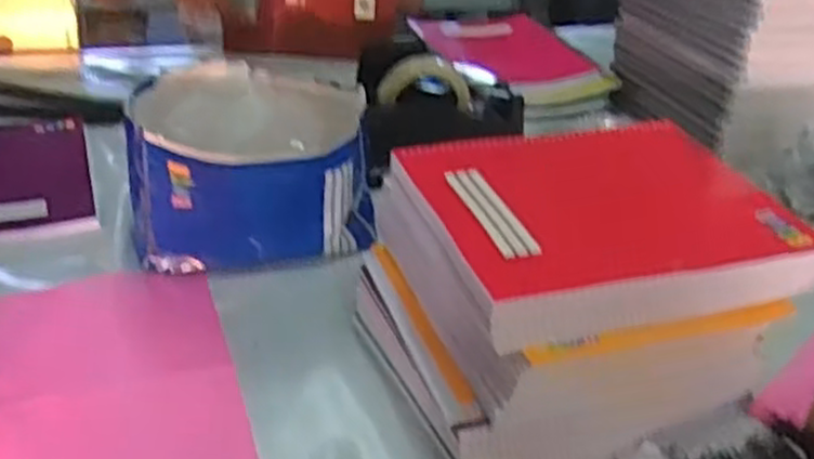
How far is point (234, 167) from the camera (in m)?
0.742
